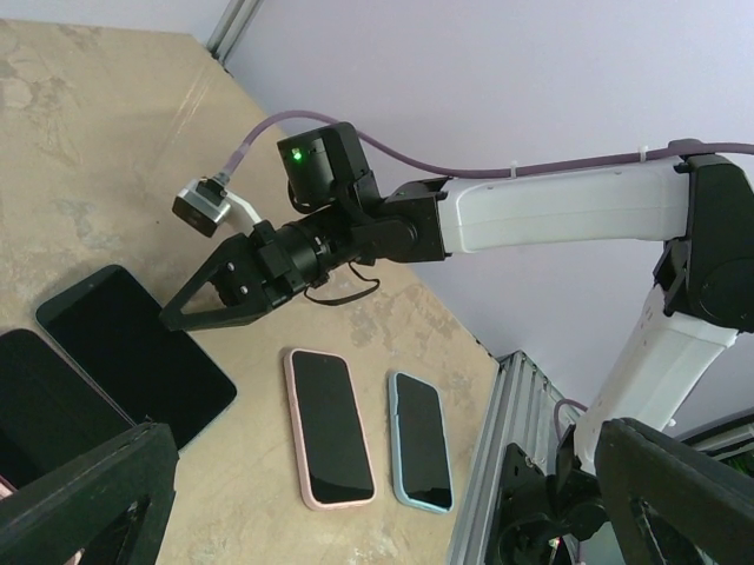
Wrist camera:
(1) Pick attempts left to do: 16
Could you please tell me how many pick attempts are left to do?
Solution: 16 pick attempts
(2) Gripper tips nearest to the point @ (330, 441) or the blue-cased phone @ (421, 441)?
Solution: The point @ (330, 441).
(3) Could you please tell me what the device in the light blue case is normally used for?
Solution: Making calls and using apps
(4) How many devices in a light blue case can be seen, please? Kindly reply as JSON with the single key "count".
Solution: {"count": 1}
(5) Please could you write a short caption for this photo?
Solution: Robot arm reaching over phones on a table
